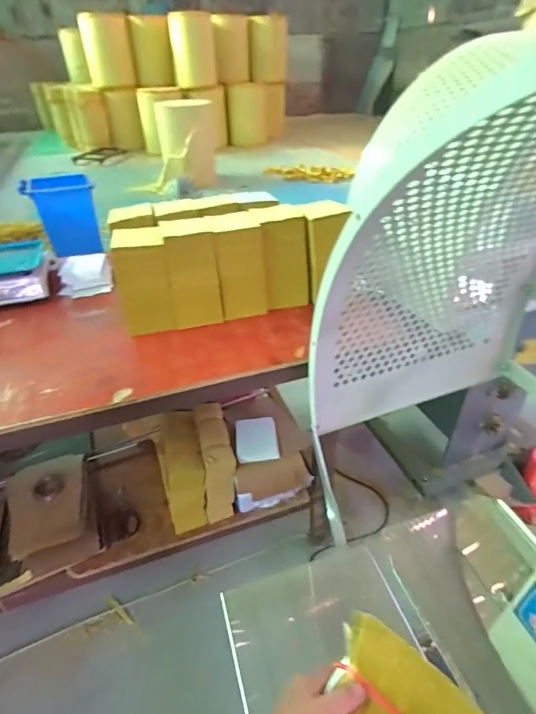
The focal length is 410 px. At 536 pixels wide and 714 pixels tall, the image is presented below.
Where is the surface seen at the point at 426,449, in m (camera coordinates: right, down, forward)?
(0.670, 0.391, 1.713)

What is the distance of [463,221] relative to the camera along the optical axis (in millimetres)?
566

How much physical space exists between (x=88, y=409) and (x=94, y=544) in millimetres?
484

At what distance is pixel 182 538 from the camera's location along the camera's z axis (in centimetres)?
112.0

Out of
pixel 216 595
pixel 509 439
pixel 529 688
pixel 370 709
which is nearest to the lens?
pixel 370 709

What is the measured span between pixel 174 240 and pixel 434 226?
591 mm

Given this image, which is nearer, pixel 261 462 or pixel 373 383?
pixel 373 383

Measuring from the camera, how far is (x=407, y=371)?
815 mm

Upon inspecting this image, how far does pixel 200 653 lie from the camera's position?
4.101ft

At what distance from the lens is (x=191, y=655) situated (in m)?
1.25

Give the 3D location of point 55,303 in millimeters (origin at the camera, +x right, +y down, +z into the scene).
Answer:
(-629, -157, 1199)

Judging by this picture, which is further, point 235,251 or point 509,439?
point 509,439

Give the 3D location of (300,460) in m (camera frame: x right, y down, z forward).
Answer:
(0.089, 0.288, 1.131)

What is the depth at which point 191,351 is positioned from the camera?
0.96m

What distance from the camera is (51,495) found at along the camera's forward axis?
1.10 meters

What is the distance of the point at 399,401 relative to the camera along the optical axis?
86.0 centimetres

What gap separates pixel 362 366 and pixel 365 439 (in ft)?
3.22

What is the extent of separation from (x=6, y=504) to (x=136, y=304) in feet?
2.30

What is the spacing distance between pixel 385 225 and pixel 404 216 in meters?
0.03

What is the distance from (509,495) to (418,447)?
0.38 metres

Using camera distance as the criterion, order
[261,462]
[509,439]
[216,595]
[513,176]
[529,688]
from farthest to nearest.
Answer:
1. [509,439]
2. [216,595]
3. [261,462]
4. [529,688]
5. [513,176]

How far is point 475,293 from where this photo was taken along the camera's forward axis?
0.75m

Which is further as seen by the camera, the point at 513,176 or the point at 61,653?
the point at 61,653
